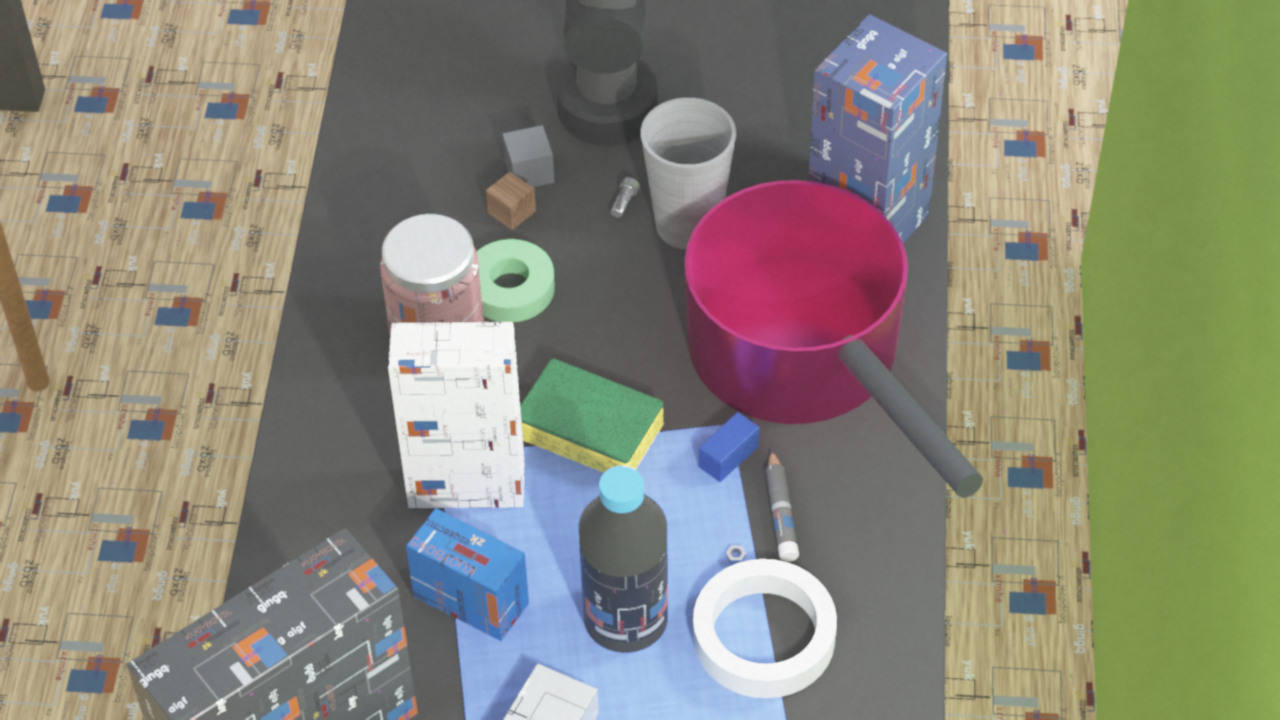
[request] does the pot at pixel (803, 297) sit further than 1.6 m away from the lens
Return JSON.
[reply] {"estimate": true}
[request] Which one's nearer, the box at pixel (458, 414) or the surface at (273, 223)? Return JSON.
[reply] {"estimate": "box at pixel (458, 414)"}
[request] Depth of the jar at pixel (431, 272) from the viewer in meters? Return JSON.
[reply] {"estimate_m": 2.00}
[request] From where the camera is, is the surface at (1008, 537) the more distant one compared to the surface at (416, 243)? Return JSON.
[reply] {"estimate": true}
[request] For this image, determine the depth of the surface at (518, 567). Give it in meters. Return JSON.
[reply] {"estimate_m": 1.90}
